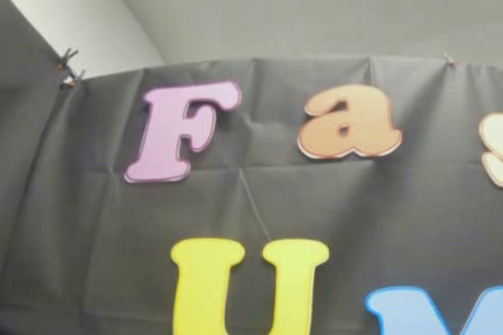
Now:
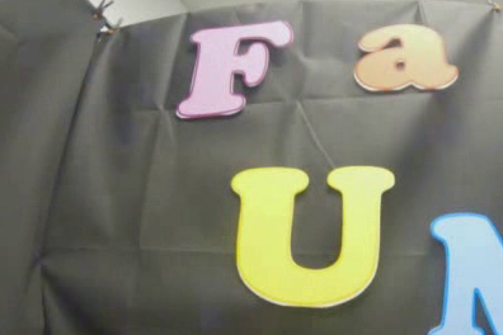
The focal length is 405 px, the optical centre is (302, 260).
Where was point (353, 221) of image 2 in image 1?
[286, 295]
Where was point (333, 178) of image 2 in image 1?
[268, 251]
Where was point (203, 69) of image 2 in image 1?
[153, 131]
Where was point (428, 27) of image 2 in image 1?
[376, 87]
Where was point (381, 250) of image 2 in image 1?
[314, 324]
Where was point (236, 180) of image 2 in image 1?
[176, 250]
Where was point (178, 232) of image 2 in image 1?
[120, 297]
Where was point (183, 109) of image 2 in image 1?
[130, 173]
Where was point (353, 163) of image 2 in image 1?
[289, 235]
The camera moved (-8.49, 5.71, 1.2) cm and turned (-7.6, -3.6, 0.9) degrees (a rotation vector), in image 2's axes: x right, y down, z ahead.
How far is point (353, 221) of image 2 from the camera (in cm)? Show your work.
Match in image 1: (286, 295)
Lens distortion: too large to triangulate
Depth ~ 83.4 cm
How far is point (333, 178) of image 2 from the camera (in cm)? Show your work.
Match in image 1: (268, 251)
Lens distortion: too large to triangulate
Depth ~ 85.5 cm
